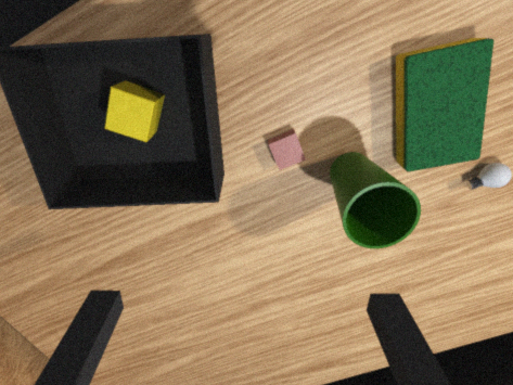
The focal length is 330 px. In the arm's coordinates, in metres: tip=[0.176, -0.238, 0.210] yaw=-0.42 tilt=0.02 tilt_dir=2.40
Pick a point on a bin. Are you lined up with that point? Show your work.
Bin: at (76, 111)
Going straight down, the gripper lands at: (250, 132)
Offset right in the image ≈ -0.183 m
Offset up in the image ≈ 0.020 m
Image right, in the arm's axes = (cos(yaw), sin(yaw)) = (cos(-0.42), sin(-0.42)) = (0.913, -0.408)
Image up, in the arm's axes = (-sin(yaw), cos(yaw)) = (0.408, 0.913)
Move = offset right · image right + offset up · image up = -0.183 · (0.913, -0.408) + 0.020 · (0.408, 0.913) = (-0.159, 0.093) m
Goal = tip + move = (0.176, -0.238) + (-0.159, 0.093) = (0.017, -0.145) m
Distance to move = √((-0.159)² + 0.093²) = 0.184 m
Lined up (within 0.02 m)? 0.184 ≥ 0.02, so no
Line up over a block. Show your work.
Block: at (286, 150)
Going straight down, the gripper lands at: (250, 132)
Offset right in the image ≈ 0.039 m
Offset up in the image ≈ -0.013 m
Image right, in the arm's axes = (cos(yaw), sin(yaw)) = (cos(-0.42), sin(-0.42)) = (0.913, -0.408)
Image up, in the arm's axes = (-sin(yaw), cos(yaw)) = (0.408, 0.913)
Move = offset right · image right + offset up · image up = 0.039 · (0.913, -0.408) + (-0.013) · (0.408, 0.913) = (0.030, -0.028) m
Goal = tip + move = (0.176, -0.238) + (0.030, -0.028) = (0.206, -0.266) m
Distance to move = √(0.030² + (-0.028)²) = 0.041 m
Lined up already (within 0.02 m)? 0.041 ≥ 0.02, so no
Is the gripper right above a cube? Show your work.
Cube: at (133, 111)
Going straight down, the gripper lands at: (250, 132)
Offset right in the image ≈ -0.108 m
Offset up in the image ≈ 0.029 m
Image right, in the arm's axes = (cos(yaw), sin(yaw)) = (cos(-0.42), sin(-0.42)) = (0.913, -0.408)
Image up, in the arm's axes = (-sin(yaw), cos(yaw)) = (0.408, 0.913)
Move = offset right · image right + offset up · image up = -0.108 · (0.913, -0.408) + 0.029 · (0.408, 0.913) = (-0.087, 0.071) m
Goal = tip + move = (0.176, -0.238) + (-0.087, 0.071) = (0.089, -0.167) m
Distance to move = √((-0.087)² + 0.071²) = 0.112 m
Lined up (within 0.02 m)? 0.112 ≥ 0.02, so no
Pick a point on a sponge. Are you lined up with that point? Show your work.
Sponge: at (441, 103)
Going straight down, the gripper lands at: (250, 132)
Offset right in the image ≈ 0.181 m
Offset up in the image ≈ 0.040 m
Image right, in the arm's axes = (cos(yaw), sin(yaw)) = (cos(-0.42), sin(-0.42)) = (0.913, -0.408)
Image up, in the arm's axes = (-sin(yaw), cos(yaw)) = (0.408, 0.913)
Move = offset right · image right + offset up · image up = 0.181 · (0.913, -0.408) + 0.040 · (0.408, 0.913) = (0.182, -0.037) m
Goal = tip + move = (0.176, -0.238) + (0.182, -0.037) = (0.358, -0.275) m
Distance to move = √(0.182² + (-0.037)²) = 0.186 m
Lined up (within 0.02 m)? 0.186 ≥ 0.02, so no
